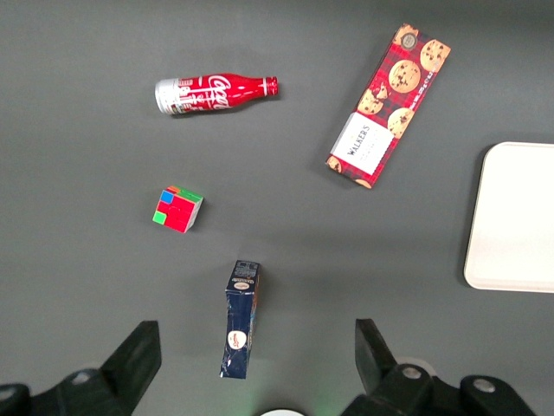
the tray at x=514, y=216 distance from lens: 558 millimeters
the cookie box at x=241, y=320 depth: 447 millimeters
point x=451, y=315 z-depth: 609 millimeters
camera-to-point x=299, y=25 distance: 498 millimeters
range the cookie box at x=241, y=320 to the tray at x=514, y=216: 479 millimeters
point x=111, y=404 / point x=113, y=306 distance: 592 millimeters
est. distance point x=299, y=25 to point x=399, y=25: 150 millimeters
